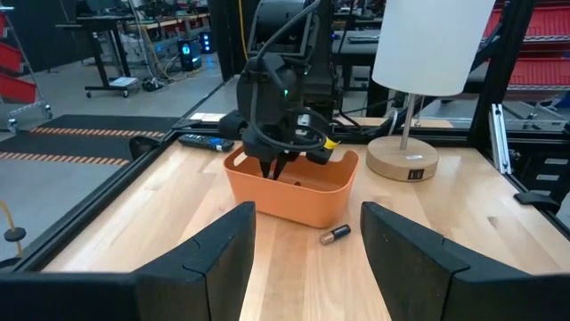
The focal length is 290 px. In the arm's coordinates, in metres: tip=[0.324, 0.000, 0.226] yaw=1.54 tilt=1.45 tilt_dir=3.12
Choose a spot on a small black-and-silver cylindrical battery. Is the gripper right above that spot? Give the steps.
Small black-and-silver cylindrical battery: pixel (341, 231)
Spot straight below the gripper: below the image
Gap right in the image ≈ 0.060 m
Gap up in the image ≈ 0.234 m
Image right, in the arm's axes = (cos(yaw), sin(yaw)) = (cos(1.54), sin(1.54)) = (0.031, 1.000)
Image up, in the arm's axes = (-sin(yaw), cos(yaw)) = (-1.000, 0.031)
Move = gap right · image right + gap up · image up = 0.060 · (0.031, 1.000) + 0.234 · (-1.000, 0.031) = (-0.232, 0.067) m
New position = tip + move = (0.324, 0.000) + (-0.232, 0.067) = (0.092, 0.067) m
Distance to move = √((-0.232)² + 0.067²) = 0.241 m
Lined up (within 0.02 m)? 0.241 ≥ 0.02, so no
